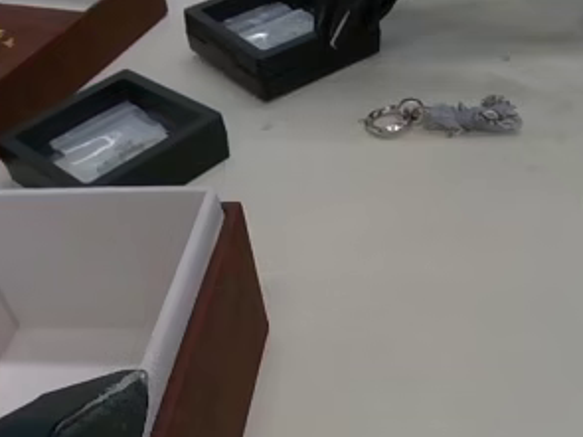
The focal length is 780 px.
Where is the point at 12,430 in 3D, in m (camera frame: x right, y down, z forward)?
(-0.027, 0.020, 0.075)

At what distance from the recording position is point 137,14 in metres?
0.433

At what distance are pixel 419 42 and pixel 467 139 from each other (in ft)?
0.291

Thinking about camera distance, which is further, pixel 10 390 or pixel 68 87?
pixel 68 87

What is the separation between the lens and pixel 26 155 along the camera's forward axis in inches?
12.75

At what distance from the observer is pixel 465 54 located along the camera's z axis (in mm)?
375

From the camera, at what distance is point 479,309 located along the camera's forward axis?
244 millimetres

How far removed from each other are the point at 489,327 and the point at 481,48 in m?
0.182

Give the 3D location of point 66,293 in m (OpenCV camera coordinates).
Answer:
(-0.069, 0.024, 0.245)

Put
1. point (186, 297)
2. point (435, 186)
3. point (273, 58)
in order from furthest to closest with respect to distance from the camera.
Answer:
point (273, 58)
point (435, 186)
point (186, 297)

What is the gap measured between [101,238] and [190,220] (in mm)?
30

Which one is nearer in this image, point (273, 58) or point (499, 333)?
point (499, 333)

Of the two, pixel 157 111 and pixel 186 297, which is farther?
pixel 157 111

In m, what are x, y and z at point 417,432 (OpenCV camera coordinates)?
(0.035, 0.059, 0.211)

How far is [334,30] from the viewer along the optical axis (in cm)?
35.9

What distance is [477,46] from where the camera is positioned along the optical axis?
0.379m

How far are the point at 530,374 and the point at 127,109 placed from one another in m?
0.219

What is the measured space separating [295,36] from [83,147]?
0.115 m

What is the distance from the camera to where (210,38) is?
0.386m

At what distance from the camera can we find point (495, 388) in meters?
0.218

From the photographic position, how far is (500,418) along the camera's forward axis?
21.0cm

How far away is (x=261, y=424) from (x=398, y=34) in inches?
9.48

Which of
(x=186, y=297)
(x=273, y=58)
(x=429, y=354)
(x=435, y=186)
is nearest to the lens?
(x=186, y=297)
